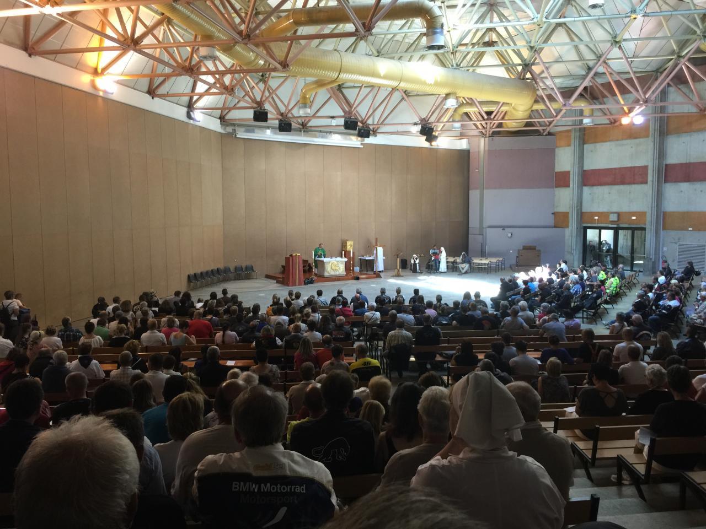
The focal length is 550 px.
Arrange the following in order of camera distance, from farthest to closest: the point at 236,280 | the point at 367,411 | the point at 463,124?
the point at 463,124
the point at 236,280
the point at 367,411

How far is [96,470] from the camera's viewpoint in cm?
131

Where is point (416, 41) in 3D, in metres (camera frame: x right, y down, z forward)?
(2.25, -7.97, 19.58)

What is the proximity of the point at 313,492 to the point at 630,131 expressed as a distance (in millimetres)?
25442

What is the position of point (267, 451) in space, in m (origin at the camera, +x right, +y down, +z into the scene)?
(-0.35, 0.77, 2.27)

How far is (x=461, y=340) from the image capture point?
365 inches

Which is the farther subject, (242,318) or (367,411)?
(242,318)

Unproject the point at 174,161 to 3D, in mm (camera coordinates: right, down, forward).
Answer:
(-6230, -3592, 19188)

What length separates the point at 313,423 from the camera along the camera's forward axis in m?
3.44

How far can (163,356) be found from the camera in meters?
5.94

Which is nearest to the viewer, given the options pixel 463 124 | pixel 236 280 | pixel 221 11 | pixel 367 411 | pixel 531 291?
pixel 367 411

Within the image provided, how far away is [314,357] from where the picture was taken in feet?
24.9

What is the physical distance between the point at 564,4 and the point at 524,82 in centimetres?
257

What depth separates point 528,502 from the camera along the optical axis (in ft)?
6.81

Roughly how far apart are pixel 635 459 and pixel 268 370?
12.8ft

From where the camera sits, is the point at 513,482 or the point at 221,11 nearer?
the point at 513,482

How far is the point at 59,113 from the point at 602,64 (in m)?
16.7

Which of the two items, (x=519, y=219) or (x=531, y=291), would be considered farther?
(x=519, y=219)

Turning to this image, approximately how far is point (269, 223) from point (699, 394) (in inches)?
807

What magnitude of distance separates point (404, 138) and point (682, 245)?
13447mm

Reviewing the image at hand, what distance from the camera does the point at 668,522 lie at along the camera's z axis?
3705mm

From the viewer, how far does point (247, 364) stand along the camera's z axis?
777cm

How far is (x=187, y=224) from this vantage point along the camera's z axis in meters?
20.1
